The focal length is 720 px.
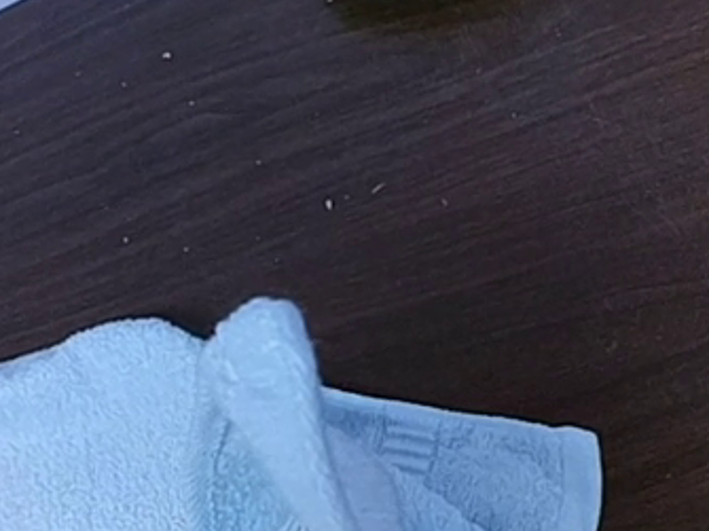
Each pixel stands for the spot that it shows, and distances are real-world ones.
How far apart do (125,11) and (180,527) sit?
35.6 cm

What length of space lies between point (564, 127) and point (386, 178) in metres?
0.09

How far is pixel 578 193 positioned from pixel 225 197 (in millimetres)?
166

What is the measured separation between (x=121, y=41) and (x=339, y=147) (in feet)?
0.66

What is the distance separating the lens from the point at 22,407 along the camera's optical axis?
0.983 feet

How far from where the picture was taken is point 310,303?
30.1 centimetres

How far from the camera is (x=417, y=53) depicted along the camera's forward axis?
36.2cm

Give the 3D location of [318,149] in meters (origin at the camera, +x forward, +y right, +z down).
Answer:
(0.344, -0.017, -0.056)

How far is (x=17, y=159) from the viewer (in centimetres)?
40.8

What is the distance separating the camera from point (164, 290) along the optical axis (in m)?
0.32

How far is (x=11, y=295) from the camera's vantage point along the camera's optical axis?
0.35 meters

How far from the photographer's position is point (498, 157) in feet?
1.03

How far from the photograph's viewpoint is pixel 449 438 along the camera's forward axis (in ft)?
0.81

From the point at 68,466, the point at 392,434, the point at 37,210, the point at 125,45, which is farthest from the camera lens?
the point at 125,45

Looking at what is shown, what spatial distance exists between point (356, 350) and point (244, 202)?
100mm

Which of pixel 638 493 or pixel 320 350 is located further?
pixel 320 350

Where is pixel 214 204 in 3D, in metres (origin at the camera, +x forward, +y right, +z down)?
(0.343, -0.068, -0.029)

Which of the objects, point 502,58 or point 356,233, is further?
point 502,58

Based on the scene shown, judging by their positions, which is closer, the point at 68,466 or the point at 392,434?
the point at 392,434

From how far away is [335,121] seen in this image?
351 millimetres

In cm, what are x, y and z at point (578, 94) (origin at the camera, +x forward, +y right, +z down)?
(32.1, 10.6, -8.0)

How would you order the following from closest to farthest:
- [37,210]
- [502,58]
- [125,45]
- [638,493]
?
[638,493] < [502,58] < [37,210] < [125,45]

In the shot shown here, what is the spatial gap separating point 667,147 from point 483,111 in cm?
8.8
